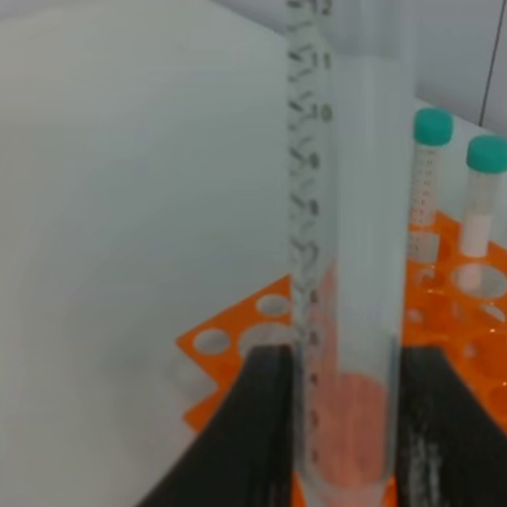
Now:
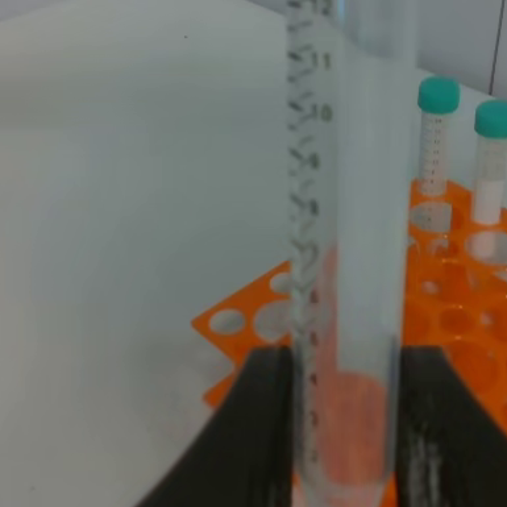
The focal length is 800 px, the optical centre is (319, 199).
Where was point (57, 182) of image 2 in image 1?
[46, 191]
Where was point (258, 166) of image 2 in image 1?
[249, 185]
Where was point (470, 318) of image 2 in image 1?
[454, 349]
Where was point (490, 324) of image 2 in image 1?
[473, 357]
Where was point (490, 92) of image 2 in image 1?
[481, 125]
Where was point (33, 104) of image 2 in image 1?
[26, 111]
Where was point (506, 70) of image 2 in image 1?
[498, 104]
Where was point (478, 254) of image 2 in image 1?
[464, 286]
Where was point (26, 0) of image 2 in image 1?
[25, 7]
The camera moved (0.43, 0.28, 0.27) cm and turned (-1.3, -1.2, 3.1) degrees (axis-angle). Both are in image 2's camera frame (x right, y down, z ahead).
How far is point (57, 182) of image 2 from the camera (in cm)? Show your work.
Same point in image 1: (46, 191)
Lens distortion: small
Without the rotation = (46, 191) rotated by (1.3, 1.2, -3.1) degrees = (64, 187)
Parallax in x = 64 - 57 = 7 px, too small to triangulate
Depth by eye ~ 52.1 cm
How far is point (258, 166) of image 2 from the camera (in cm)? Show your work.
Same point in image 1: (249, 185)
Lens distortion: small
Without the rotation = (249, 185) rotated by (1.3, 1.2, -3.1) degrees = (265, 170)
Parallax in x = 265 - 258 = 7 px, too small to triangulate
Depth by eye ~ 53.6 cm
